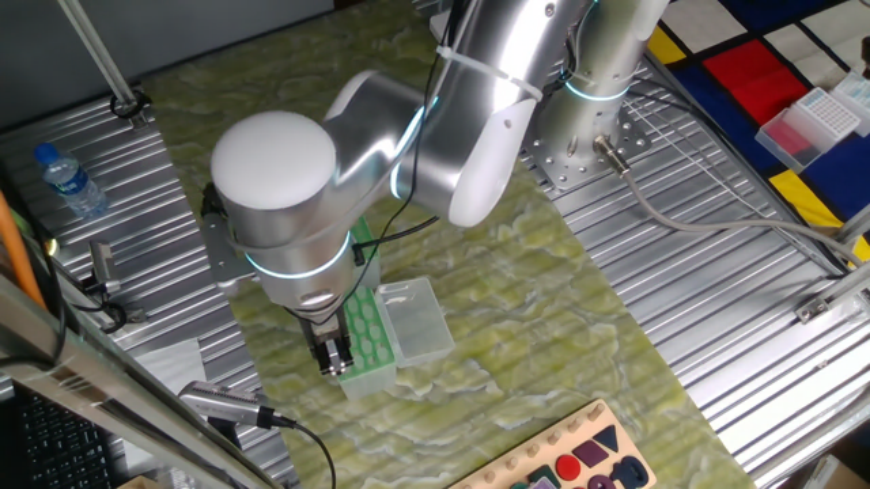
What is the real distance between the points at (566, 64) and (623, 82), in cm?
10.0
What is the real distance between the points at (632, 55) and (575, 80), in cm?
10.5
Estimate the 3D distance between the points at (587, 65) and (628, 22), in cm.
11.1
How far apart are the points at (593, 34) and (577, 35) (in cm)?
4.2
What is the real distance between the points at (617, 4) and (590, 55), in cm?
10.9
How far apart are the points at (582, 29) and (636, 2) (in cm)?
12.9
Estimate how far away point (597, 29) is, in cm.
96.9
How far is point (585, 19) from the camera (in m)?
1.007
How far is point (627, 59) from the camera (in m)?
1.000
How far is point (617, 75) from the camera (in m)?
1.030
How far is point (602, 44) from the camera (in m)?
0.979
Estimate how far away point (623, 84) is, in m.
1.062
